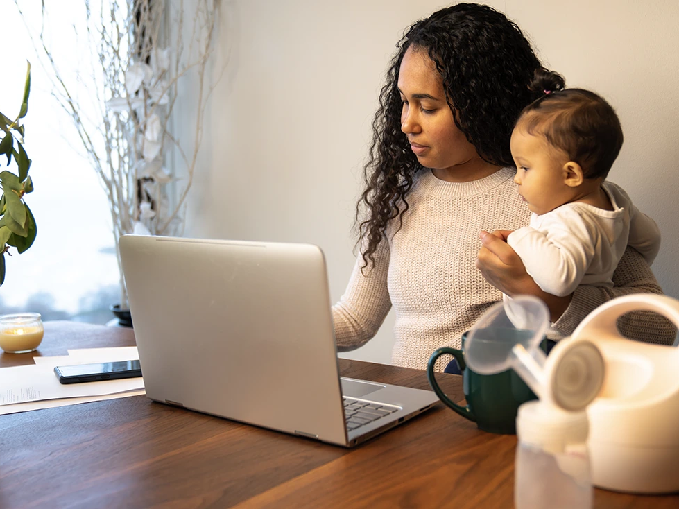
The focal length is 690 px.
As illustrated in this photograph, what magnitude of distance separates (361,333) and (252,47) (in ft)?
5.25

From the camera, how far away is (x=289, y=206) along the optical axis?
8.79 feet

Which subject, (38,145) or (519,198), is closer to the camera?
(519,198)

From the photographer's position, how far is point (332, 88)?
8.09 feet

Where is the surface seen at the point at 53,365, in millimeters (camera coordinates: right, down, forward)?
(-515, 199, 1258)

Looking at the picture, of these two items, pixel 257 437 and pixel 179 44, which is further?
pixel 179 44

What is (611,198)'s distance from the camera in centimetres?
121

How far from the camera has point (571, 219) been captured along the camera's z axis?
1.11 meters

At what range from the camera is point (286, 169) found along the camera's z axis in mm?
2679

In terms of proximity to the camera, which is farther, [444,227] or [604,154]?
[444,227]

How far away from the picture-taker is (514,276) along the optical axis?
1188 mm

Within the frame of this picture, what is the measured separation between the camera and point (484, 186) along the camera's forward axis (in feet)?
4.99

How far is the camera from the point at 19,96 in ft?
8.51

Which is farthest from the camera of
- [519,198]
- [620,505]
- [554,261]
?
[519,198]

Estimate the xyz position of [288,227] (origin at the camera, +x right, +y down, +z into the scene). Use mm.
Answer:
(-200, -107, 2698)

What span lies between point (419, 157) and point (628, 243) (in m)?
0.47

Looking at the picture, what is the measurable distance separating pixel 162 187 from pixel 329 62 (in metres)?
1.01

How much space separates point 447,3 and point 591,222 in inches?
47.8

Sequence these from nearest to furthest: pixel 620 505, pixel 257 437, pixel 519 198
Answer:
pixel 620 505 < pixel 257 437 < pixel 519 198

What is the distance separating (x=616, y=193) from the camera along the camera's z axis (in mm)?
1291

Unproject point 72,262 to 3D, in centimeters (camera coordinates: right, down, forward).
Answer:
(-107, 3, 280)

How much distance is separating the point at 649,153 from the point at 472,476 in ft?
4.28

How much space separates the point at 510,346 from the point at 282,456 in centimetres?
32
